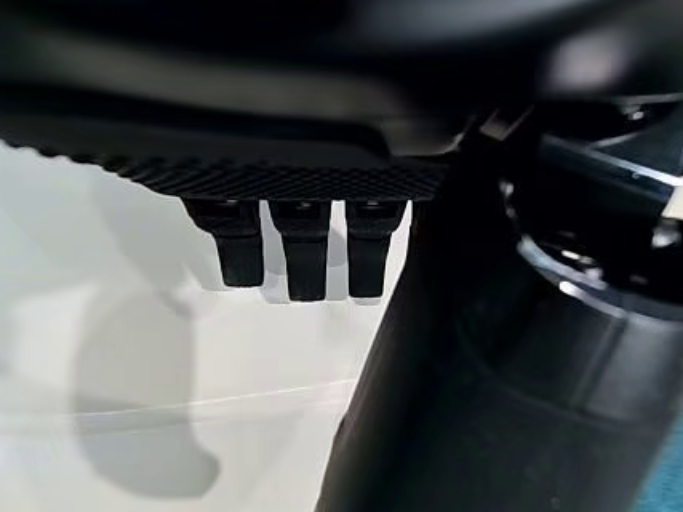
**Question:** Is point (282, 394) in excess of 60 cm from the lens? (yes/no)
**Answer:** no

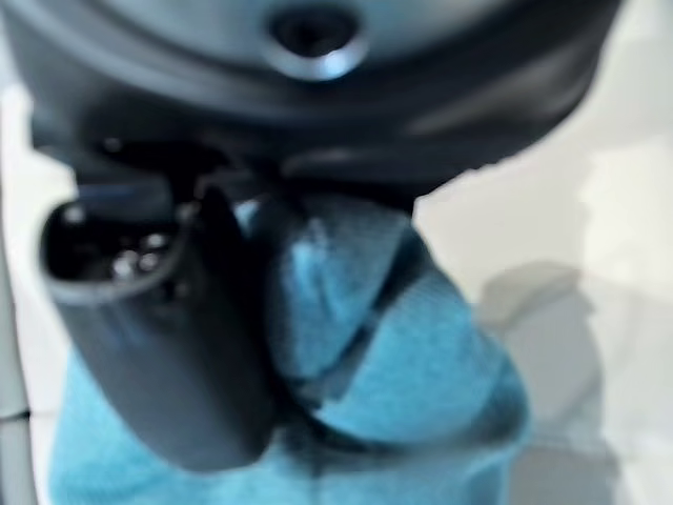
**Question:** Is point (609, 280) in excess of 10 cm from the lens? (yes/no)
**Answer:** yes

